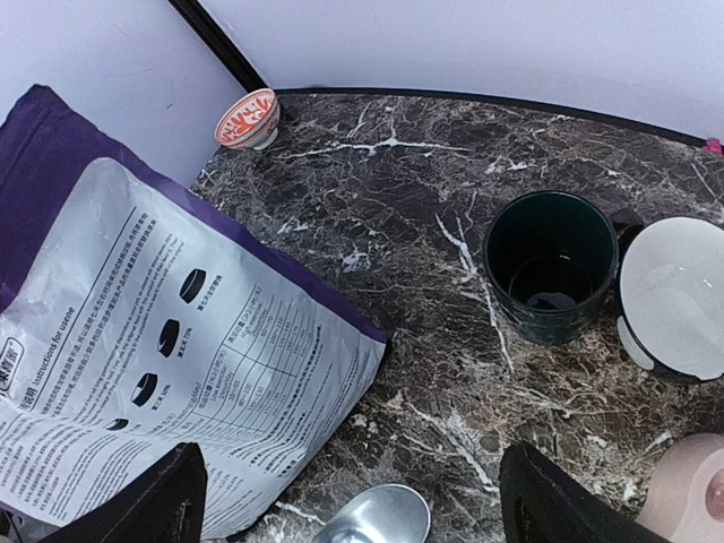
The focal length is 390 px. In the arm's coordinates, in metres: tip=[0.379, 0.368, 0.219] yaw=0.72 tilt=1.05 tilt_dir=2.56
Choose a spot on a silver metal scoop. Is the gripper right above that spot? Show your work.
Silver metal scoop: pixel (388, 514)
Spot straight below the gripper: (471, 473)
Error right in the image ≈ -0.048 m
Error up in the image ≈ -0.024 m
Image right, in the arm's axes = (cos(yaw), sin(yaw)) = (cos(0.72), sin(0.72)) = (0.752, 0.659)
Image up, in the arm's axes = (-sin(yaw), cos(yaw)) = (-0.659, 0.752)
Move = error right · image right + error up · image up = -0.048 · (0.752, 0.659) + (-0.024) · (-0.659, 0.752) = (-0.020, -0.050) m
Goal = tip + move = (0.379, 0.368) + (-0.020, -0.050) = (0.359, 0.318) m
Length of the move = √((-0.020)² + (-0.050)²) = 0.054 m
Lined up (within 0.02 m)? 0.054 ≥ 0.02, so no
